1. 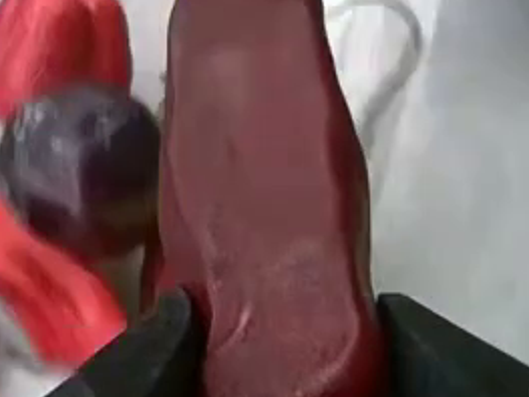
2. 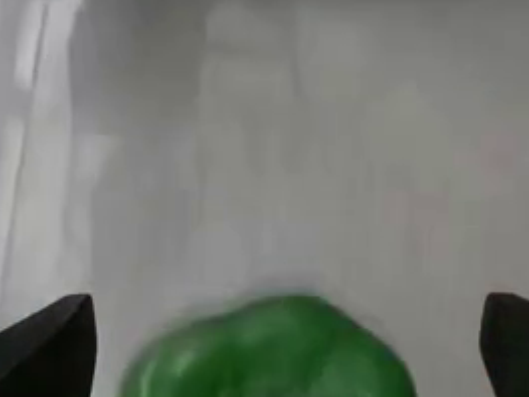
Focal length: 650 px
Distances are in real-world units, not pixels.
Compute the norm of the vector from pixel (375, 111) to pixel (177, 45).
3.8 inches
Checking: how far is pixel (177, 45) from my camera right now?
12.1 inches
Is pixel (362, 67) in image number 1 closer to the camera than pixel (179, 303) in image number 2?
no
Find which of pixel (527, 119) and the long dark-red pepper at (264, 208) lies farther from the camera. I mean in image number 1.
pixel (527, 119)
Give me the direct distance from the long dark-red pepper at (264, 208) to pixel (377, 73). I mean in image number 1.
10.2 inches
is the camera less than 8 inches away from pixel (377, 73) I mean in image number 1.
no
